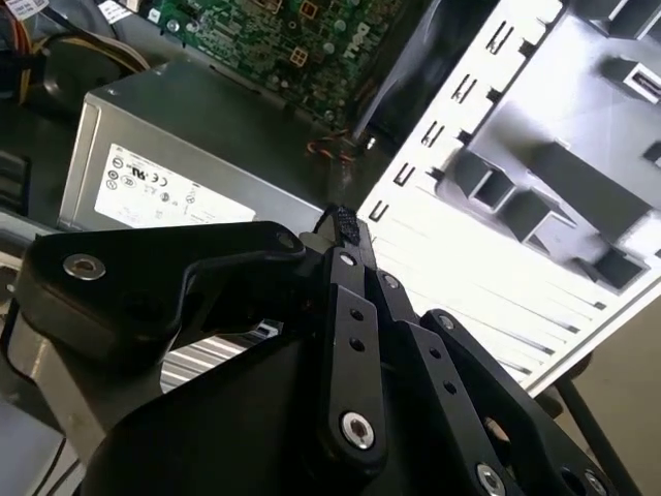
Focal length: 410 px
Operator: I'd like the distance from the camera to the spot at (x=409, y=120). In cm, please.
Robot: 18.9
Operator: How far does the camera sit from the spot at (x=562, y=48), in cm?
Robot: 31.2
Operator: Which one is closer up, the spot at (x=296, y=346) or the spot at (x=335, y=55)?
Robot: spot at (x=296, y=346)
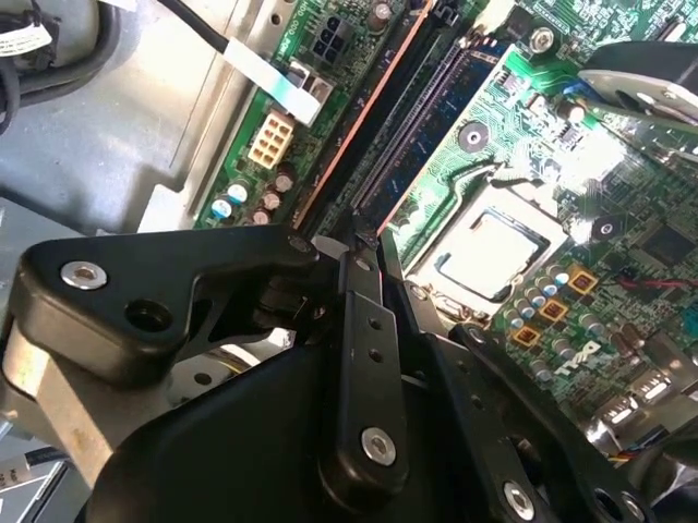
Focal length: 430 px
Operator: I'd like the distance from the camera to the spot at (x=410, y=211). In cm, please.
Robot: 18.4
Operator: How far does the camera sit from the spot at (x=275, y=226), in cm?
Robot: 11.6
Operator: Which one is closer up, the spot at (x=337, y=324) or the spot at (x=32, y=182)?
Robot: spot at (x=337, y=324)
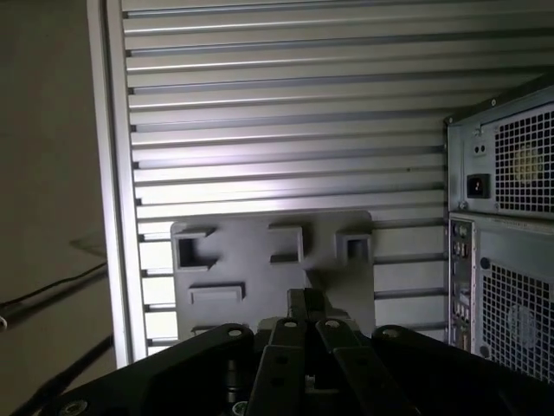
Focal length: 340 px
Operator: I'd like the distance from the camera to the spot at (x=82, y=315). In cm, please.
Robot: 119.6
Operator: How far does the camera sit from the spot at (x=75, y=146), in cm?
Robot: 116.6
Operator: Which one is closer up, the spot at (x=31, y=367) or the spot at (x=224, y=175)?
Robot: spot at (x=224, y=175)
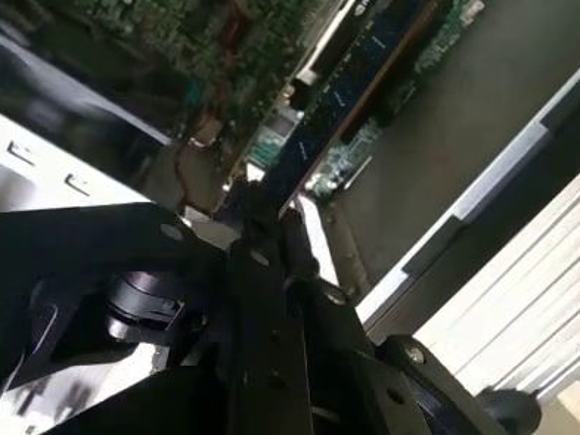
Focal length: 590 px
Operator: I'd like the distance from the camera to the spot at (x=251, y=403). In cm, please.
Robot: 7.4
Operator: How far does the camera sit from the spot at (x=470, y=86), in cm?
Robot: 31.8
